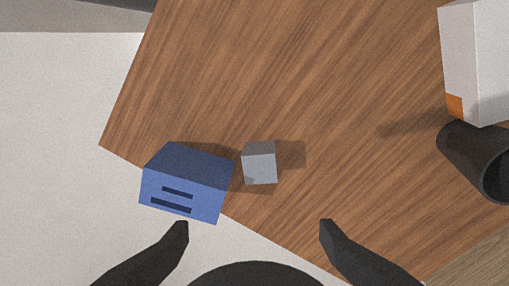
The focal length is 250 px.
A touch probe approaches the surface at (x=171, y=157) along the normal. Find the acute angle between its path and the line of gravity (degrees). Approximately 90 deg
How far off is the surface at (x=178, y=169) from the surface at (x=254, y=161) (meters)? Approximately 0.086 metres
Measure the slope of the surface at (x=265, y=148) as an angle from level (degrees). Approximately 90 deg
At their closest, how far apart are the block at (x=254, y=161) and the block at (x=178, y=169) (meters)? Approximately 0.016 metres
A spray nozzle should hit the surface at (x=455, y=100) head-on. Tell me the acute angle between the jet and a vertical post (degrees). Approximately 90 deg
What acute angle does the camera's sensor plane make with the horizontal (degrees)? Approximately 24 deg
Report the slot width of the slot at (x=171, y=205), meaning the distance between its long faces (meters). Approximately 0.009 metres
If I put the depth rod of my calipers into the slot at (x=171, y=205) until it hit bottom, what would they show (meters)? Approximately 0.009 metres
